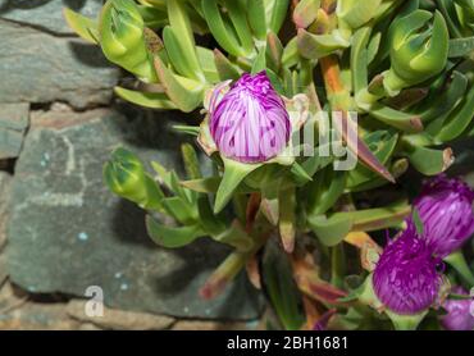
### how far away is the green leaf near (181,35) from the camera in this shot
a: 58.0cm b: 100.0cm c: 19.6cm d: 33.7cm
b

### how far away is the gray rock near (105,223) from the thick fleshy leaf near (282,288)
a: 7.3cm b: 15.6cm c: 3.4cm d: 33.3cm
b

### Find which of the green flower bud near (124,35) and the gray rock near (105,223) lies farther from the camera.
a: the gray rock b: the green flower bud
a

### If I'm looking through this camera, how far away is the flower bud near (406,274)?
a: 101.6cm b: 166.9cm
a

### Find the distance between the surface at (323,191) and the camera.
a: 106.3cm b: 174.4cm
a

